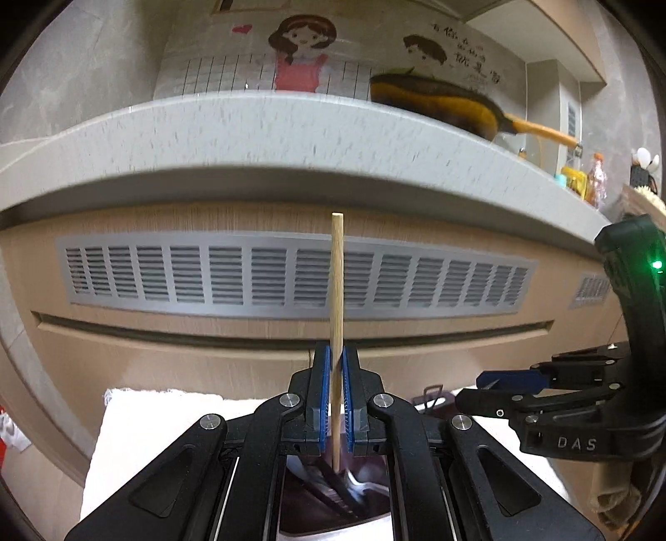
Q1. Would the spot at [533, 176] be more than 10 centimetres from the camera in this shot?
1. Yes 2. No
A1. 1. Yes

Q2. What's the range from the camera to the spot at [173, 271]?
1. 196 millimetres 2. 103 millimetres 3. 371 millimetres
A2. 1. 196 millimetres

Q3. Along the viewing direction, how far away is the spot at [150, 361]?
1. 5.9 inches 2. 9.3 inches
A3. 2. 9.3 inches

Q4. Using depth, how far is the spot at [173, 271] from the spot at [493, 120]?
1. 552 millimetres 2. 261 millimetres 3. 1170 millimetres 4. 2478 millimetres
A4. 1. 552 millimetres

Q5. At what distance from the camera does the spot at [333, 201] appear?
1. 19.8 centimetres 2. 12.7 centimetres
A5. 1. 19.8 centimetres

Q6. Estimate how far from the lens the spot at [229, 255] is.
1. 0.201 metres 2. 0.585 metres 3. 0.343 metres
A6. 1. 0.201 metres

